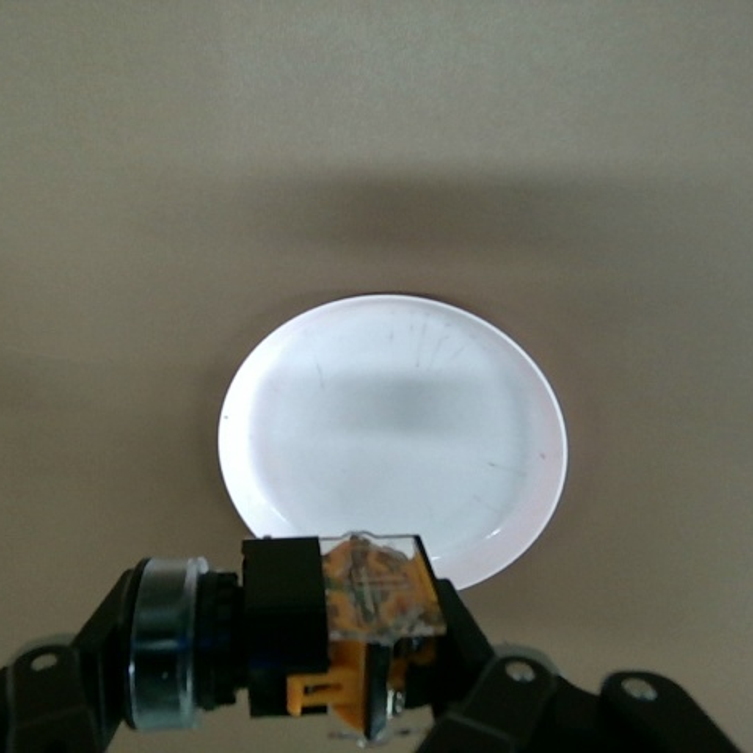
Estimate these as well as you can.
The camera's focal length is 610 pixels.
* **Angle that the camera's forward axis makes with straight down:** 23°
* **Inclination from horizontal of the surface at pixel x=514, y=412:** 13°
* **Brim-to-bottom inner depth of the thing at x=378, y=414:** 1.4 cm
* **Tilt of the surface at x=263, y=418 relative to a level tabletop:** 16°
